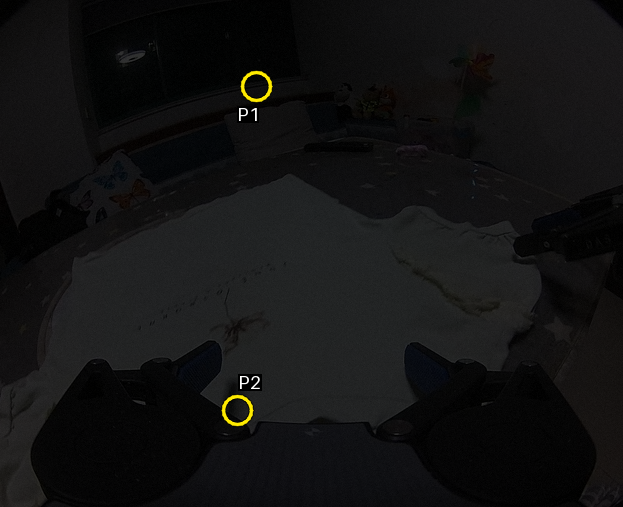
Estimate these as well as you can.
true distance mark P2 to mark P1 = 2800 mm
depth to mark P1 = 2230 mm
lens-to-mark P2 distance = 144 mm
